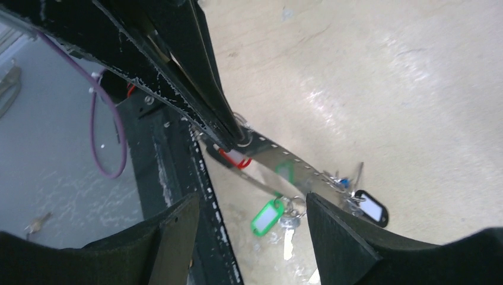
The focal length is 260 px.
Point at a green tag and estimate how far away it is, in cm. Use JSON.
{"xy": [266, 219], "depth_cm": 29.0}
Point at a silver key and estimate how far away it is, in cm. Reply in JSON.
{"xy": [289, 222], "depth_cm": 28.1}
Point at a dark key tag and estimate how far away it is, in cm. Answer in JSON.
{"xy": [374, 210], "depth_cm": 24.6}
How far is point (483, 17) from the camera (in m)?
0.249
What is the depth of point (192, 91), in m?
0.109
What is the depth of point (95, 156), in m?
0.411
